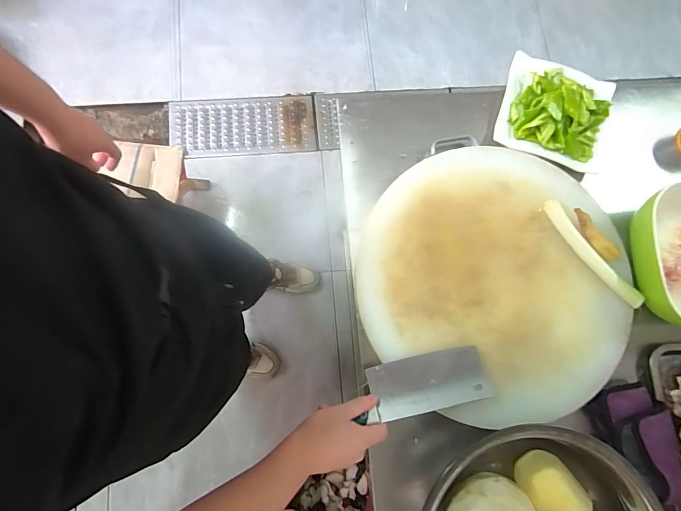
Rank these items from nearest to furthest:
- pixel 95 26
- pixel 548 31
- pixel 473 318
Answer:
pixel 473 318 < pixel 95 26 < pixel 548 31

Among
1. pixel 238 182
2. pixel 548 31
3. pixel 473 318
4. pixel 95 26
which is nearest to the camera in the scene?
pixel 473 318

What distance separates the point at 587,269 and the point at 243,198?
1216mm

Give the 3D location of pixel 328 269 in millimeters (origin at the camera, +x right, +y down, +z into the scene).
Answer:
(-46, 52, 1426)

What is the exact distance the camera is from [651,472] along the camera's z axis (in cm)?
57.4

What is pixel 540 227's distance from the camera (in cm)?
64.7

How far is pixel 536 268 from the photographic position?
2.095ft

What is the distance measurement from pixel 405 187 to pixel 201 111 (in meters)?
1.248

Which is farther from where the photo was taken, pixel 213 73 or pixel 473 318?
pixel 213 73

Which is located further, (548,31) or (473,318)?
(548,31)

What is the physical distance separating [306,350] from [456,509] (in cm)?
92.0

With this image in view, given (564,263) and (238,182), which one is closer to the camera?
(564,263)

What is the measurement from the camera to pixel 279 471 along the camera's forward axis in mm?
436

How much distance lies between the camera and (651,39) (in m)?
1.810

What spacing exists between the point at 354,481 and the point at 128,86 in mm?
1742

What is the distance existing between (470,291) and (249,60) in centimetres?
147.0

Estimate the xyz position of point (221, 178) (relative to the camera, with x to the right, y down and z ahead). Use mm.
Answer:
(-479, -310, 1521)

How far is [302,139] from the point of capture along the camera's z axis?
1.582m

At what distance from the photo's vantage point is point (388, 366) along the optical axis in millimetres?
591

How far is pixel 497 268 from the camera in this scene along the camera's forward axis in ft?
2.092

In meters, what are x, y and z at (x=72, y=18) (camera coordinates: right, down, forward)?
(-1.201, -1.062, 1.694)

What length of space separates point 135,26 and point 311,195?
3.679 feet

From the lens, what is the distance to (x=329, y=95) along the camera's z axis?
159.3 centimetres
